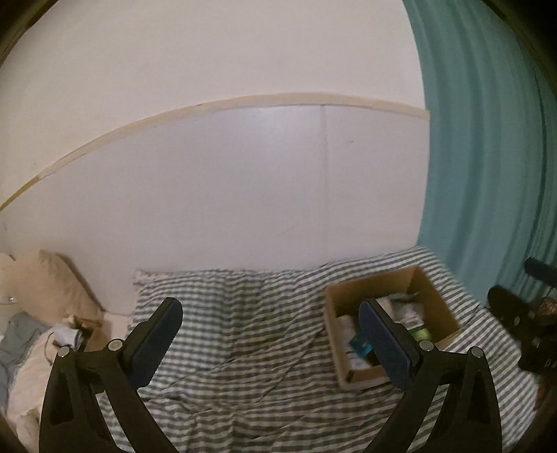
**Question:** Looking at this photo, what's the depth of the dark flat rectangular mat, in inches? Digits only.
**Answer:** dark flat rectangular mat not found

